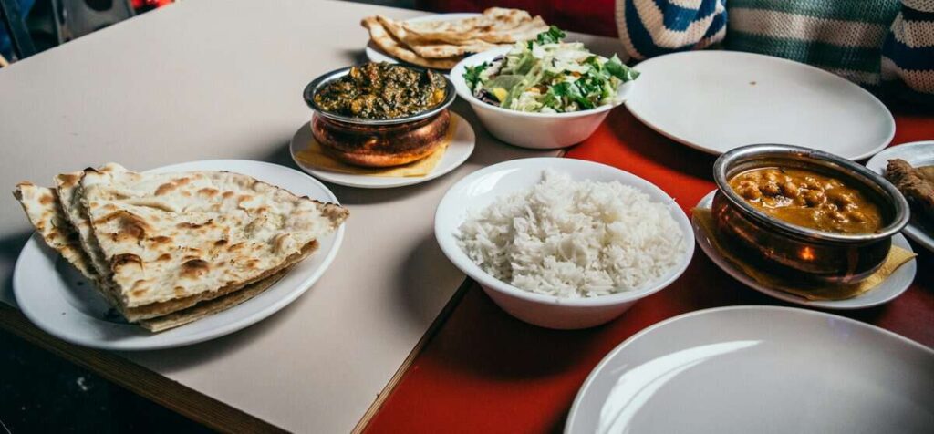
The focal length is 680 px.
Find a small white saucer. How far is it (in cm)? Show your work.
Location: (841, 304)
Endpoints: (700, 248), (904, 291)
Apparent span = √((904 − 700)² + (291 − 248)²) = 208 px
Physical span ≈ 15.0 cm
Distance from the camera = focal length × physical span ÷ apparent span = 680 × 15.0 ÷ 208 = 49.0 cm
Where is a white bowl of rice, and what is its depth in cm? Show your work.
Location: (563, 238)
Endpoints: (434, 223), (692, 253)
Apparent span = √((692 − 434)² + (253 − 223)²) = 260 px
Physical span ≈ 18.7 cm
Distance from the camera = focal length × physical span ÷ apparent span = 680 × 18.7 ÷ 260 = 48.9 cm
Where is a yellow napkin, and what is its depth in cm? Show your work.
Location: (801, 290)
Endpoints: (707, 238), (883, 281)
Apparent span = √((883 − 707)² + (281 − 238)²) = 181 px
Physical span ≈ 13.1 cm
Distance from the camera = focal length × physical span ÷ apparent span = 680 × 13.1 ÷ 181 = 49.2 cm
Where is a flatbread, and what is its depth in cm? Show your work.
Location: (197, 231)
Endpoints: (92, 231), (345, 218)
Apparent span = √((345 − 92)² + (231 − 218)²) = 253 px
Physical span ≈ 18.6 cm
Distance from the camera = focal length × physical span ÷ apparent span = 680 × 18.6 ÷ 253 = 50.0 cm
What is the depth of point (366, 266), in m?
0.54
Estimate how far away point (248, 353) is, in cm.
46.3
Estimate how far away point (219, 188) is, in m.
0.56
